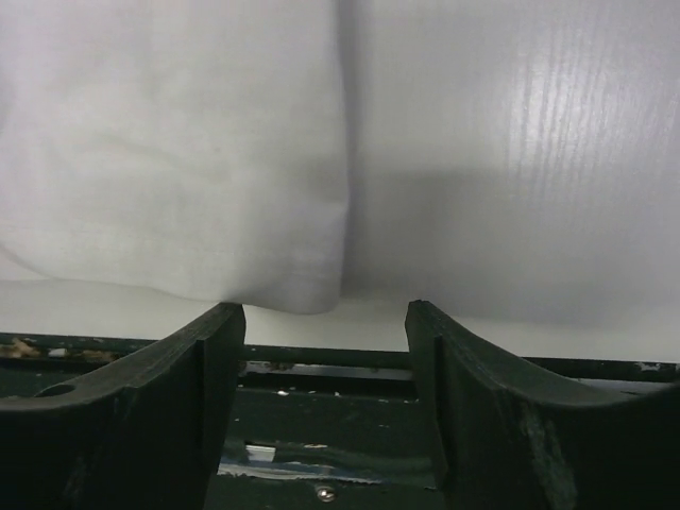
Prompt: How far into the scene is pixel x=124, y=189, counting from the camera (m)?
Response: I'd estimate 0.143 m.

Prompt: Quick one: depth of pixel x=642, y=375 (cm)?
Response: Around 15.4 cm.

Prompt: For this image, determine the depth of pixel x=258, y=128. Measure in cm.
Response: The depth is 12.5 cm.

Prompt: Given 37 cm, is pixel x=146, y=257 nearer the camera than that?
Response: yes

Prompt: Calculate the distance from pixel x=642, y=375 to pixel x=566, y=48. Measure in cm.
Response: It's about 12.3 cm.

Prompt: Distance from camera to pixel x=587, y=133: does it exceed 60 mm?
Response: yes

